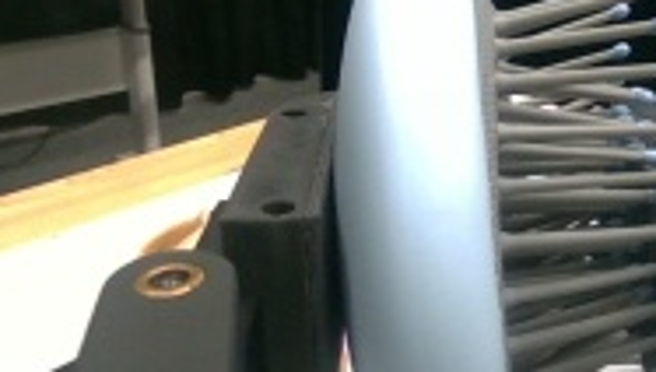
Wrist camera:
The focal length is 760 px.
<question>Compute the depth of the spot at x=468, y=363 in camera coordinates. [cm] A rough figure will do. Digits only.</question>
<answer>8</answer>
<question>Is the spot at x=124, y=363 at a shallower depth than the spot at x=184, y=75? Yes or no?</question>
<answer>Yes.</answer>
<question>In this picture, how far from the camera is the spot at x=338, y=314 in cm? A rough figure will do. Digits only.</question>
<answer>10</answer>
